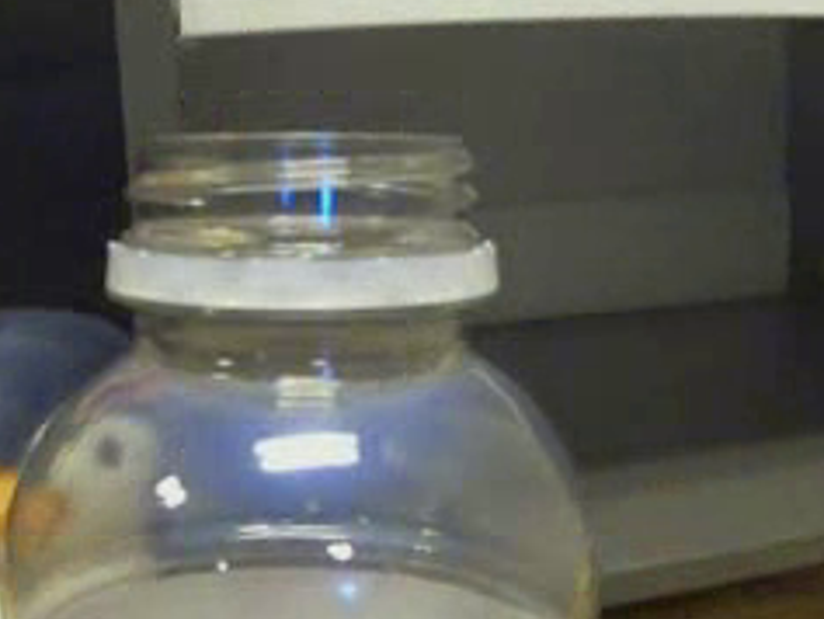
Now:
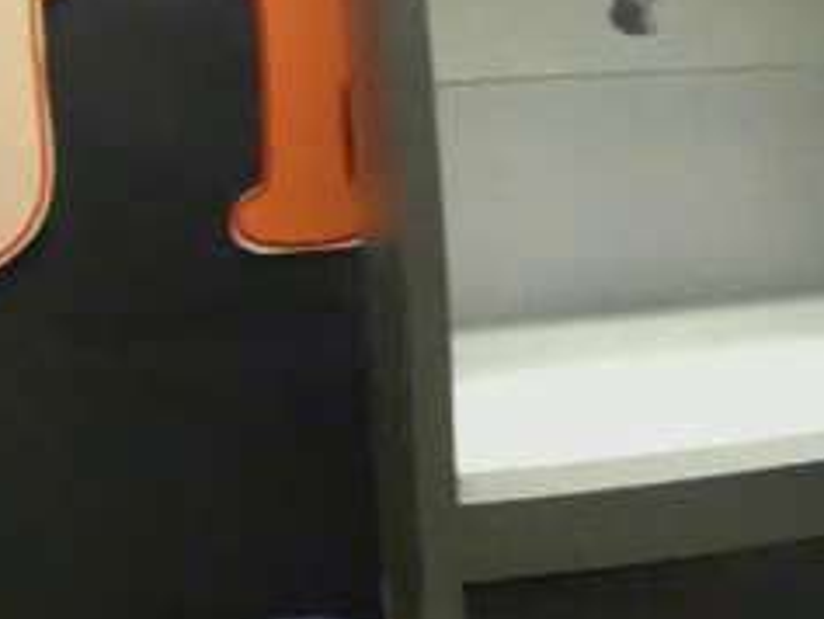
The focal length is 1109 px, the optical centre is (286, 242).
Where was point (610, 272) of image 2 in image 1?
out of view
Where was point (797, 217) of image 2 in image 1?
out of view
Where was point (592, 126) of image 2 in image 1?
out of view
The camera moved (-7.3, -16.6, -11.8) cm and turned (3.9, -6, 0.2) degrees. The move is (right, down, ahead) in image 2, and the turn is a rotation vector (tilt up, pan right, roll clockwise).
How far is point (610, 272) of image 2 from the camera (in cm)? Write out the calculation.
Same point in image 1: out of view, so can't triangulate
Depth ~ 75.0 cm
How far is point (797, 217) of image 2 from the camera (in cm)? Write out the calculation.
Same point in image 1: out of view, so can't triangulate
Depth ~ 74.2 cm
